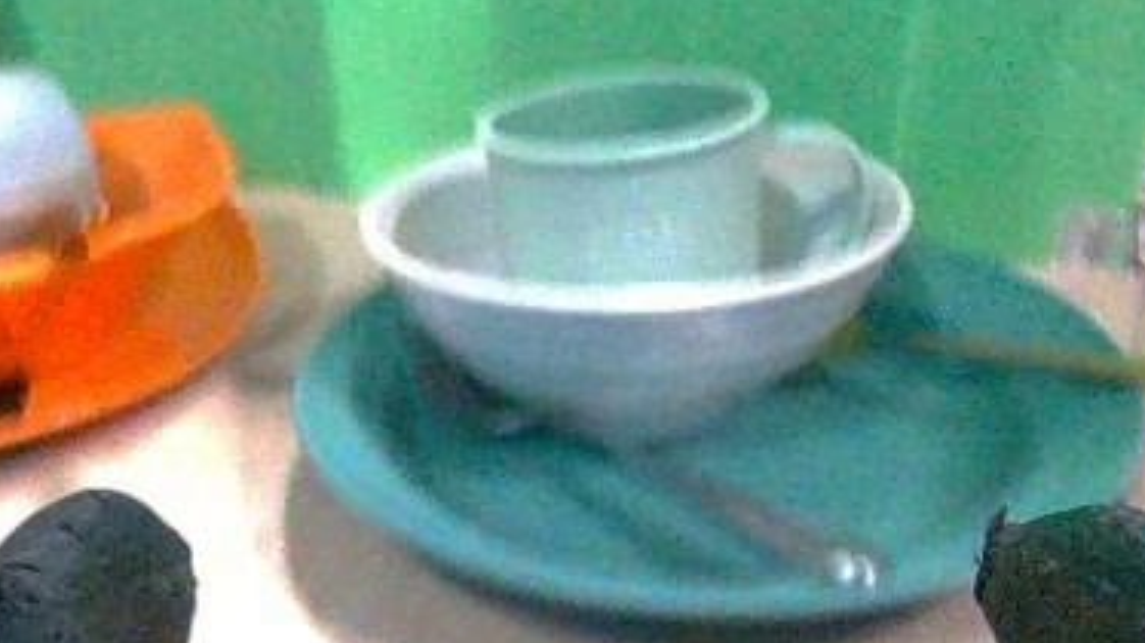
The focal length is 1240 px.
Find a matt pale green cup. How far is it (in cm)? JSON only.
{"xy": [629, 172], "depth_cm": 30.6}
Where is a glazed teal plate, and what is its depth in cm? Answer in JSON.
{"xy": [938, 460], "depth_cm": 31.2}
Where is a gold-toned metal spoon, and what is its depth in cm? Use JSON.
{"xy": [1100, 375], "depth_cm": 30.9}
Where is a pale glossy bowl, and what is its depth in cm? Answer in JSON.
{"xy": [598, 323], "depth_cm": 28.2}
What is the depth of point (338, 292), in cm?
44.8
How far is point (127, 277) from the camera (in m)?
0.370
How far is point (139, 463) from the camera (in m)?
0.348
